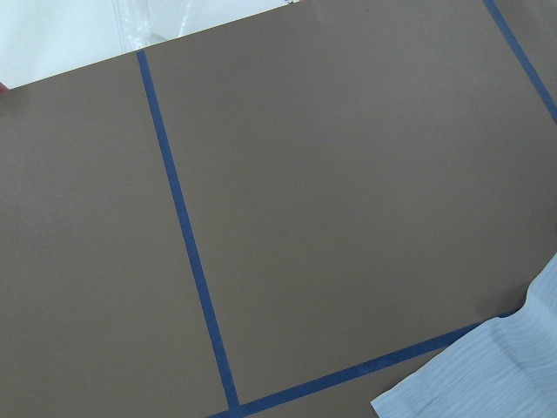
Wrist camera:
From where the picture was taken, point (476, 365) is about 35.6 cm away.
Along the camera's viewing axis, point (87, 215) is 41.5 cm out.
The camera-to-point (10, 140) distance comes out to 44.4 cm.
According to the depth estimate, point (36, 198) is 42.2 cm from the camera.
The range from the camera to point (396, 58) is 44.9 cm.
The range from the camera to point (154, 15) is 58.2 cm.
